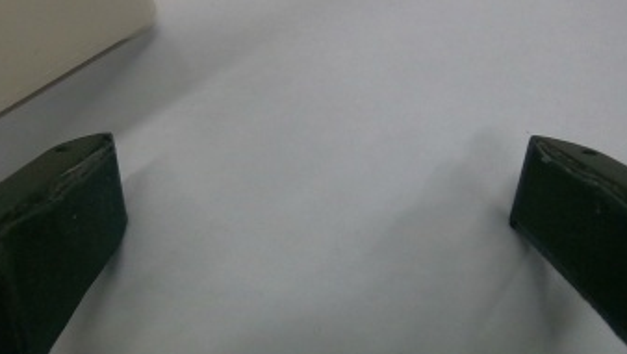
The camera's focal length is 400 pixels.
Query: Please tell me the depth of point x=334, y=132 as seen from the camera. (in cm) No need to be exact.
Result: 11 cm.
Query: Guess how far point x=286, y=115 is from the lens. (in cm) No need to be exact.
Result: 11 cm.
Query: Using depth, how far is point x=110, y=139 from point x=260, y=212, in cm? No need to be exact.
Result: 4 cm.
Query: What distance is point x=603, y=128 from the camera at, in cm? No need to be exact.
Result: 11 cm.
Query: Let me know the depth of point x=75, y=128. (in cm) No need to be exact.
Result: 10 cm.
